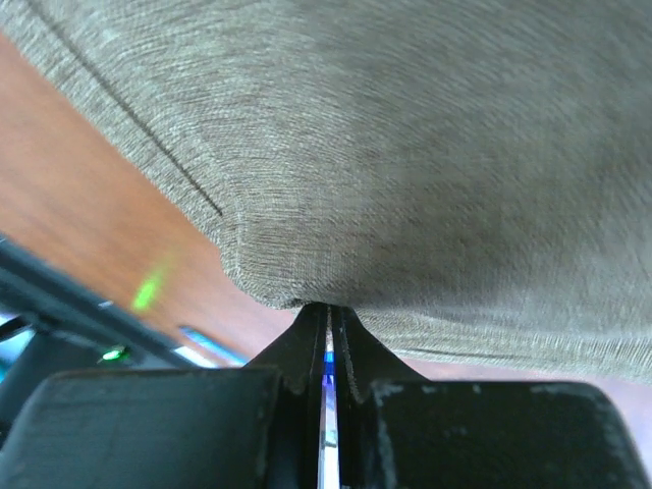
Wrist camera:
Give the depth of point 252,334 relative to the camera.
It's about 21.4 cm away.

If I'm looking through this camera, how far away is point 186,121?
About 9.6 cm.

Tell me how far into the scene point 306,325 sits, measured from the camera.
10.7 cm, roughly.

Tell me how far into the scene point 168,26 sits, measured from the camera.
Point 168,26 sits about 7.7 cm away.

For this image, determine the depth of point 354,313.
It's 12.1 cm away.

